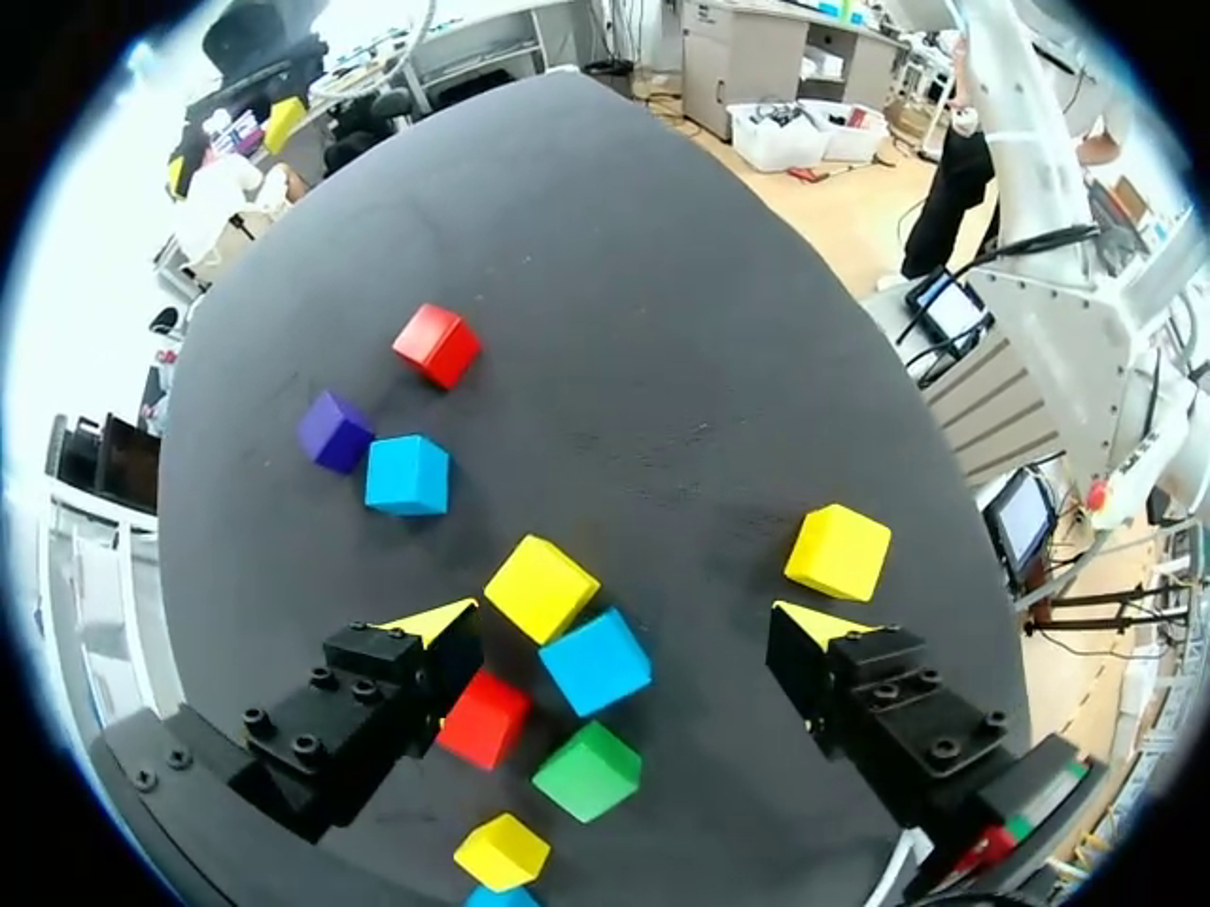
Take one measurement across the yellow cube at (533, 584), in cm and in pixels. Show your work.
Actual size ≈ 3.4 cm
Endpoints: (505, 562), (576, 619)
Size in pixels = √((576 - 505)² + (619 - 562)²) = 91 px
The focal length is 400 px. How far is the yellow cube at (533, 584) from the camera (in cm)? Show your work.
Distance = focal length · actual size / size in pixels = 400 · 3.4 / 91 = 14.9 cm
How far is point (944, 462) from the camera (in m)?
0.165
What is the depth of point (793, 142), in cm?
114.0
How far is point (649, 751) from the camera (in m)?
0.145
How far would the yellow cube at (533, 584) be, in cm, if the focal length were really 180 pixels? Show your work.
Distance = focal length · actual size / size in pixels = 180 · 3.4 / 91 = 6.7 cm
